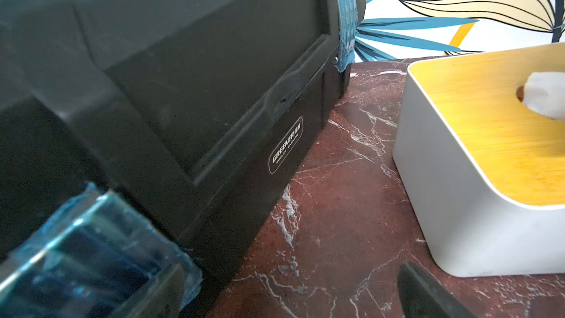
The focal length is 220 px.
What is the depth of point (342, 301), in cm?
16.2
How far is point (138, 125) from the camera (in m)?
0.078
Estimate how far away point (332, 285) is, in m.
0.170
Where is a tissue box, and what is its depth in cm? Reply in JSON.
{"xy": [507, 182], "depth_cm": 10.5}
